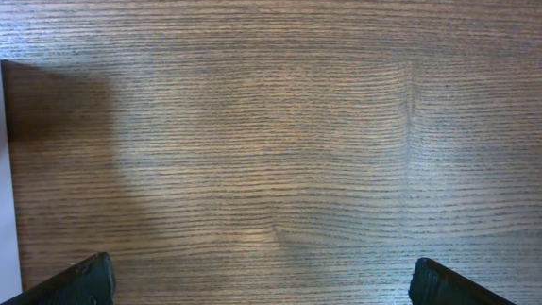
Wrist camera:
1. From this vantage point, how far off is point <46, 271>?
16.6 cm
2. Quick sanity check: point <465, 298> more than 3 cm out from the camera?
yes
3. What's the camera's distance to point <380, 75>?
17.0 cm
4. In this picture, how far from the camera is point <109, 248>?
16.7 cm
